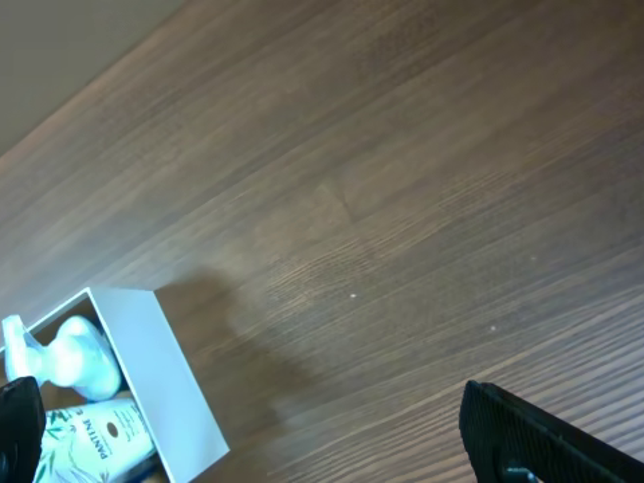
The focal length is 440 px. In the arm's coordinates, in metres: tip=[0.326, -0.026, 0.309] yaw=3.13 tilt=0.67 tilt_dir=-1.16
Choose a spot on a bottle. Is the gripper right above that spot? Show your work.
Bottle: pixel (74, 362)
Going straight down, the gripper lands at: (373, 335)
Offset right in the image: about -0.228 m
Offset up in the image: about -0.022 m
Image right, in the arm's axes = (cos(yaw), sin(yaw)) = (cos(3.13), sin(3.13)) = (-1.000, 0.012)
Image up, in the arm's axes = (-sin(yaw), cos(yaw)) = (-0.012, -1.000)
Move = offset right * image right + offset up * image up = -0.228 * (-1.000, 0.012) + (-0.022) * (-0.012, -1.000) = (0.228, 0.019) m
New position = tip + move = (0.326, -0.026) + (0.228, 0.019) = (0.554, -0.007) m
Length of the move = sqrt(0.228^2 + 0.019^2) = 0.229 m
Lined up (within 0.02 m)? 0.229 >= 0.02, so no
